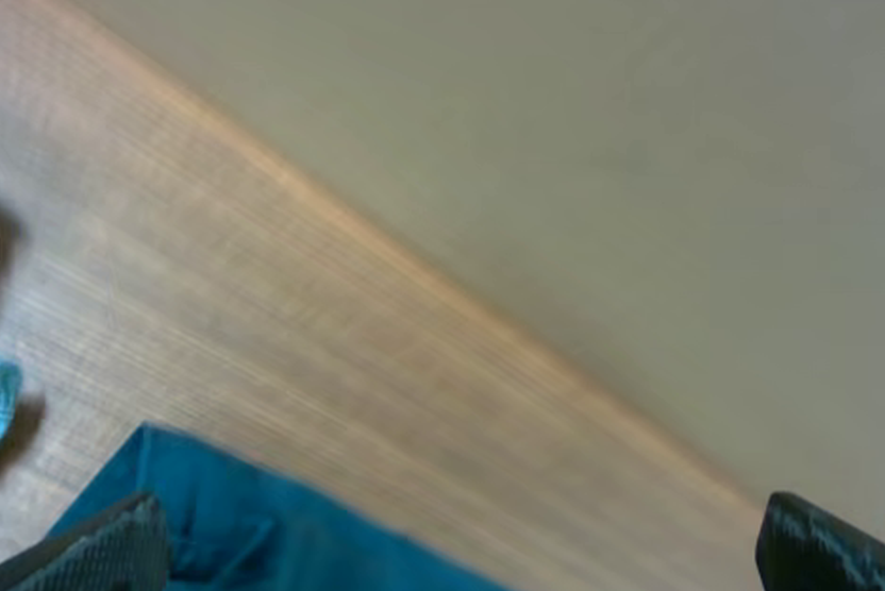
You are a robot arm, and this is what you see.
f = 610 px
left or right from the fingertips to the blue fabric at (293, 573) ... left
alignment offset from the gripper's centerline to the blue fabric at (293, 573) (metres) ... left 0.07 and down 0.12
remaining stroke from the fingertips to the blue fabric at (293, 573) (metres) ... 0.09
